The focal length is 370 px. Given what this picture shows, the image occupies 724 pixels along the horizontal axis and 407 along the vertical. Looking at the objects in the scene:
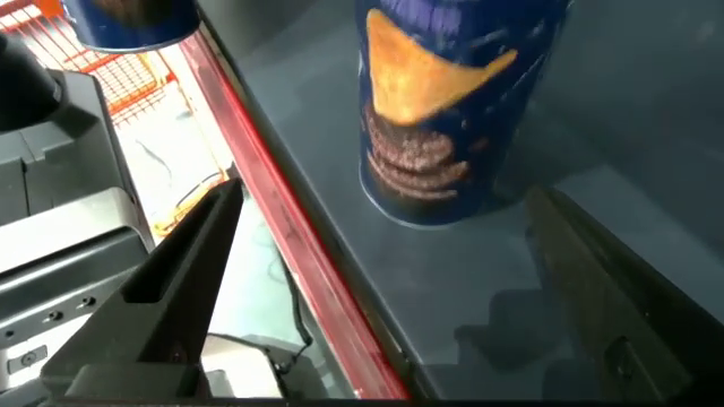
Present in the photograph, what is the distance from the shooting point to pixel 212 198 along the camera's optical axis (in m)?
0.106

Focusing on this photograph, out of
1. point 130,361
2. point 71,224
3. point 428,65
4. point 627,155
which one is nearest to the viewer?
point 130,361

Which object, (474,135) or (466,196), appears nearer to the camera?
(474,135)

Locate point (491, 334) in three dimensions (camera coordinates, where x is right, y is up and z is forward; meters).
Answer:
(0.055, -0.055, 0.154)

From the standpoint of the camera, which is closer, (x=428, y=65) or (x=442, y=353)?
(x=428, y=65)

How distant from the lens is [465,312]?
15.9cm

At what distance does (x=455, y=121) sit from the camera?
11.5 cm

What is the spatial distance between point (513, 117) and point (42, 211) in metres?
0.416

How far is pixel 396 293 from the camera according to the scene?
0.165 metres

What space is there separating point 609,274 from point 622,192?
0.123m

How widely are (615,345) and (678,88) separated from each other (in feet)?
0.638

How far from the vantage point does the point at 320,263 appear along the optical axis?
0.175 m

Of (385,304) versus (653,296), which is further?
(385,304)

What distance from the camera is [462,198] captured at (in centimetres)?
15.6

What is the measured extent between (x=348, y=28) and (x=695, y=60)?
20.4cm

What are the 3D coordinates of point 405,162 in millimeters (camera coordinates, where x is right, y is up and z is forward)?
(17, 15, 140)

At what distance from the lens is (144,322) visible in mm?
70

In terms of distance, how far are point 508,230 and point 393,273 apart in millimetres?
59

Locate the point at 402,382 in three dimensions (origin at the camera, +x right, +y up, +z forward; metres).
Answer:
(0.017, -0.073, 0.149)

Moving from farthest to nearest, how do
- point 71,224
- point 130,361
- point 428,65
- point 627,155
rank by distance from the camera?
point 71,224, point 627,155, point 428,65, point 130,361

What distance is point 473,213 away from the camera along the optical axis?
177 millimetres

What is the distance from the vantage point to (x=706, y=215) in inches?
6.65

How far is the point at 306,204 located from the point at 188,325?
0.109 meters
